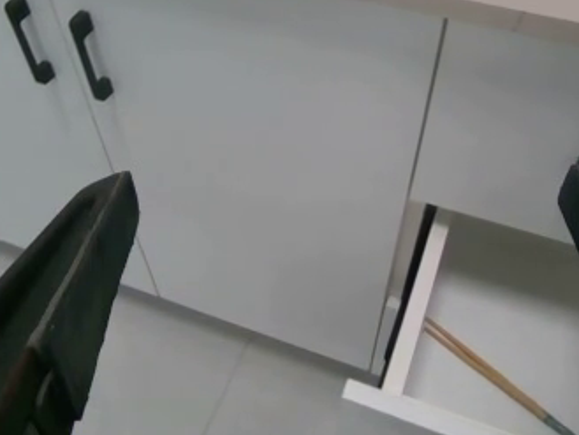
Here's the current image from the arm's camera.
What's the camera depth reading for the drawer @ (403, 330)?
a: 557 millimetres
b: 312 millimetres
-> a
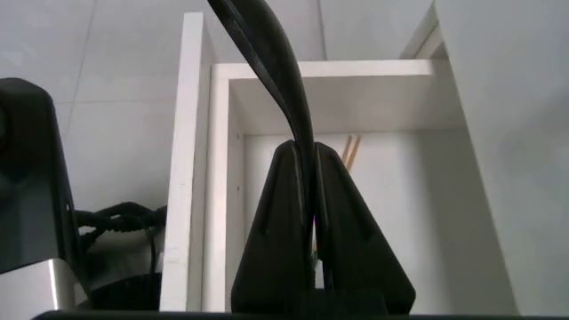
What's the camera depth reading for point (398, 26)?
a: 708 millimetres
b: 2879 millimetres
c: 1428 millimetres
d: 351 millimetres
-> d
